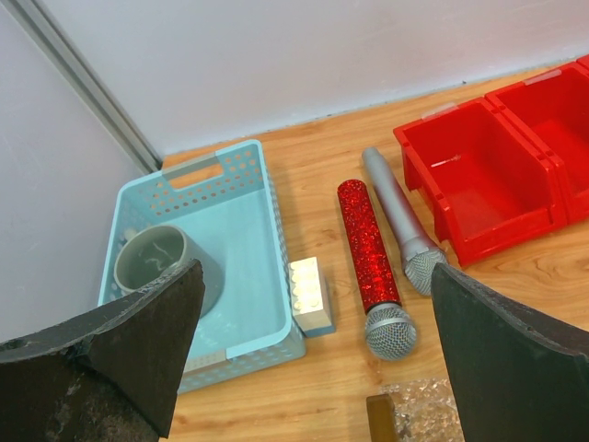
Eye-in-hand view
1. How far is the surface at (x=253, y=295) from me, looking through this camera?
Its depth is about 491 mm.
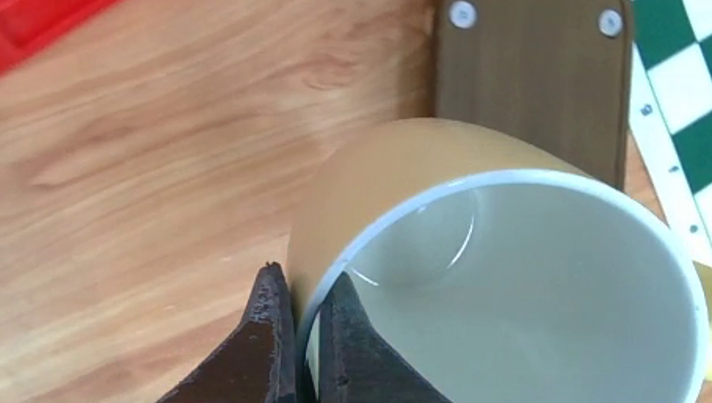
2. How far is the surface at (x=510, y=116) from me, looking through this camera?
Its depth is about 309 mm.
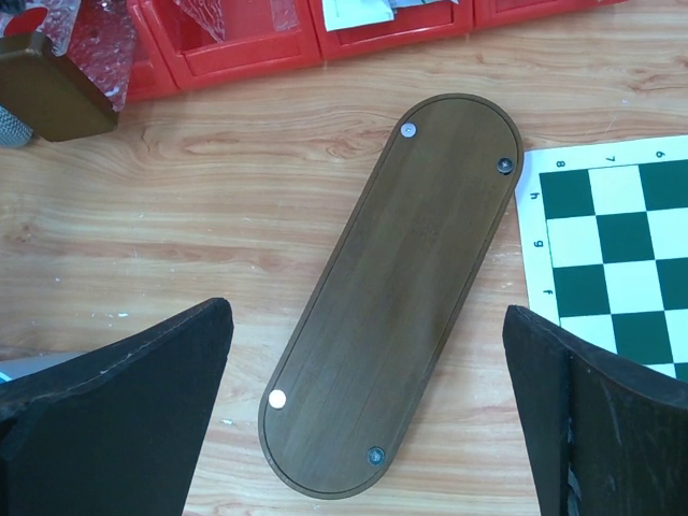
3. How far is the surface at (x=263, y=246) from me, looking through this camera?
Its depth is about 379 mm.
